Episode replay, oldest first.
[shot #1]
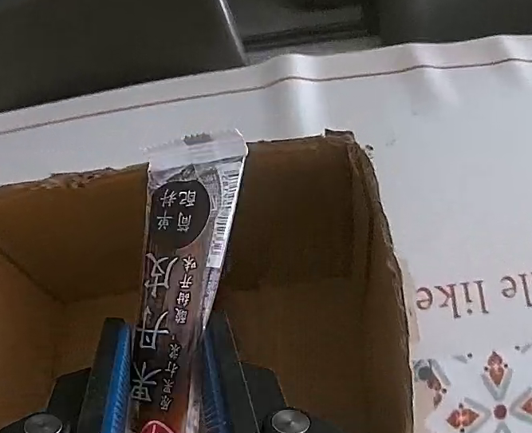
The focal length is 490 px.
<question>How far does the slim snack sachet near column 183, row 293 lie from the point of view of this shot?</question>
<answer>113 millimetres</answer>
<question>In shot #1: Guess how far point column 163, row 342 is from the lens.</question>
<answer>112 millimetres</answer>
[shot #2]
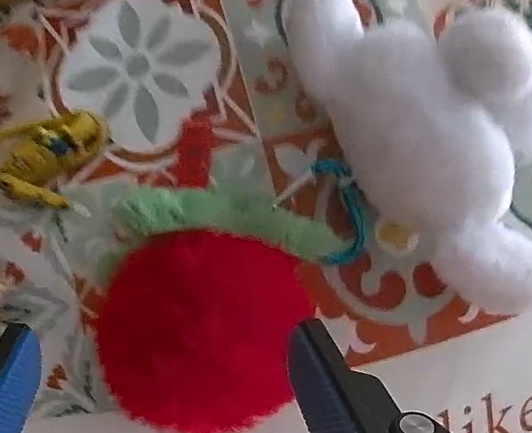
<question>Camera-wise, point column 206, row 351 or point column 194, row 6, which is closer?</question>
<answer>Point column 206, row 351</answer>
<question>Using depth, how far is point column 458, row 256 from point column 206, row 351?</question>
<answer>92 millimetres</answer>
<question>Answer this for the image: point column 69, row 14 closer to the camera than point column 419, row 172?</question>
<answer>No</answer>
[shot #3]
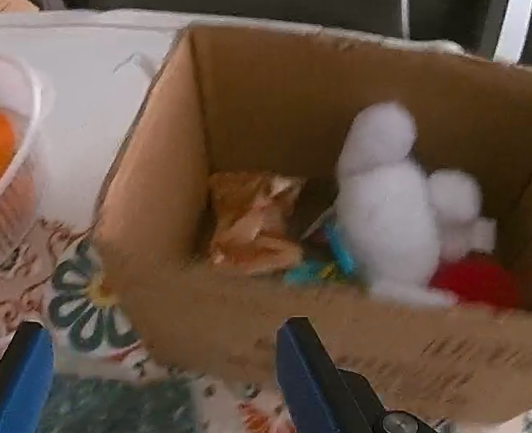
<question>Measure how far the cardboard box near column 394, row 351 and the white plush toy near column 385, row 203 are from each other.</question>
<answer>92 millimetres</answer>
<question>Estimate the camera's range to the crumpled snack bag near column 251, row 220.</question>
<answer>303 millimetres</answer>
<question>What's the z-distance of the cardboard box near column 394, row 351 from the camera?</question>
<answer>192 millimetres</answer>
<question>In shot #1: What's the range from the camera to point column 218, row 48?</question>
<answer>470 millimetres</answer>
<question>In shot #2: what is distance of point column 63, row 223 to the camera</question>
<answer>204 millimetres</answer>
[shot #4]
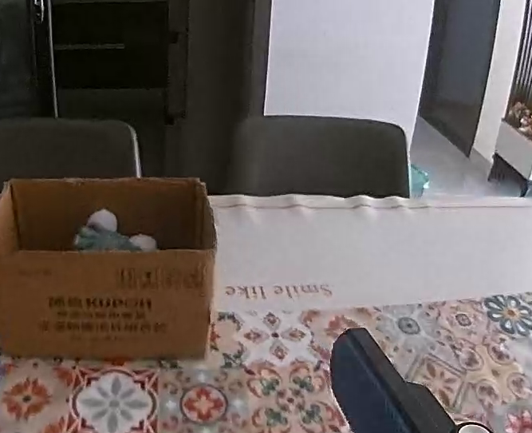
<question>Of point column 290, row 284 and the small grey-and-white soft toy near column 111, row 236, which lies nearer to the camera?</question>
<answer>The small grey-and-white soft toy near column 111, row 236</answer>
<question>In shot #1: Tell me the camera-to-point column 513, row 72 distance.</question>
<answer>417 millimetres</answer>
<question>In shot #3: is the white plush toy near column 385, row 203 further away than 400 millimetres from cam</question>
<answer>No</answer>
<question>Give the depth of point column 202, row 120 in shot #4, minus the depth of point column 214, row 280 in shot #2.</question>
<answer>1745 millimetres</answer>
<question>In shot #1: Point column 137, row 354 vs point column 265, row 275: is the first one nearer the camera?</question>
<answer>Yes</answer>
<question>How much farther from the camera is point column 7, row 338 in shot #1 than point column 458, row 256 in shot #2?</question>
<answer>118 millimetres</answer>
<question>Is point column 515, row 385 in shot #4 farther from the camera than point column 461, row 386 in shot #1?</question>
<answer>Yes</answer>
